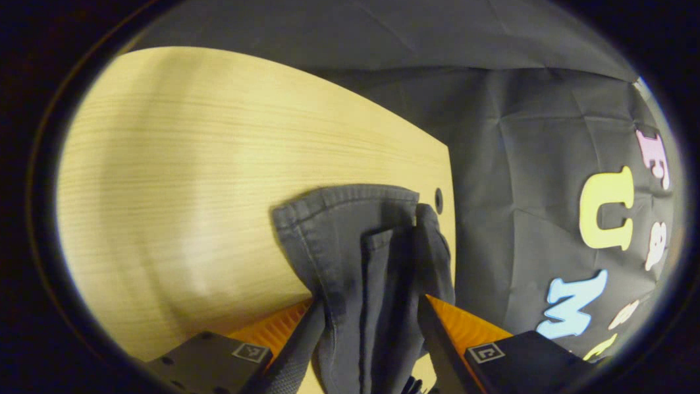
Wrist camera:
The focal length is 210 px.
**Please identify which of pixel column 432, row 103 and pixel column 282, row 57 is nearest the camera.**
pixel column 282, row 57

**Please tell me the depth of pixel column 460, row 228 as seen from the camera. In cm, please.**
80.0 centimetres

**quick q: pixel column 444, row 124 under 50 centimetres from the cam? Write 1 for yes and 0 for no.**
0

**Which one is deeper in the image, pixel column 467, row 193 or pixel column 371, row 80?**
pixel column 371, row 80

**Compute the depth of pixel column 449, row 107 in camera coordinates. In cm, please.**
87.8 centimetres

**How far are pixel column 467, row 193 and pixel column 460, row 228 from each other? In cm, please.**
17.3 centimetres

